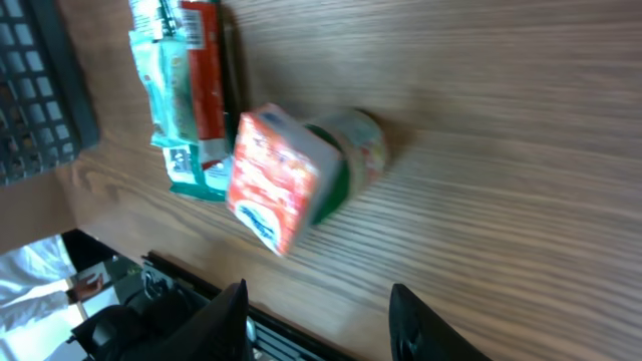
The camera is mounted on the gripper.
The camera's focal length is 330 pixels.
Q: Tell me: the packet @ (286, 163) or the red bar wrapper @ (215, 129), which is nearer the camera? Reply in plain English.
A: The packet is nearer the lens.
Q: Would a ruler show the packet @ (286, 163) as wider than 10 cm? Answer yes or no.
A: No
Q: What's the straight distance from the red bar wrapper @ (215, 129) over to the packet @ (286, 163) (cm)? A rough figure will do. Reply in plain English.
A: roughly 18 cm
